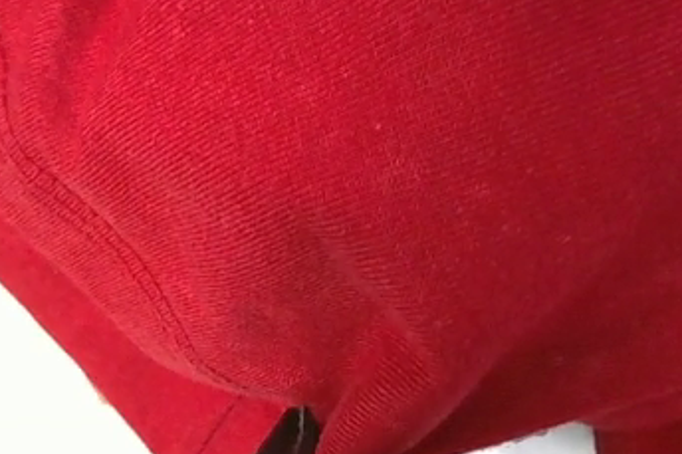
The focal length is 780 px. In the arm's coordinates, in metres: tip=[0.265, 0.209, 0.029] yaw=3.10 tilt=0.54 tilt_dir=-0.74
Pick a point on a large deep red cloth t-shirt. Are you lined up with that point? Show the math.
Large deep red cloth t-shirt: pixel (449, 147)
Going straight down, the gripper lands at: (372, 368)
Error right in the image ≈ 0.026 m
Error up in the image ≈ 0.064 m
Image right, in the arm's axes = (cos(yaw), sin(yaw)) = (cos(3.10), sin(3.10)) = (-0.999, 0.042)
Image up, in the arm's axes = (-sin(yaw), cos(yaw)) = (-0.042, -0.999)
Move = error right × image right + error up × image up = 0.026 × (-0.999, 0.042) + 0.064 × (-0.042, -0.999) = (-0.029, -0.063) m
Target = tip + move = (0.265, 0.209) + (-0.029, -0.063) = (0.236, 0.146) m
Distance to move = √((-0.029)² + (-0.063)²) = 0.069 m
Lined up (within 0.02 m)? 0.069 ≥ 0.02, so no
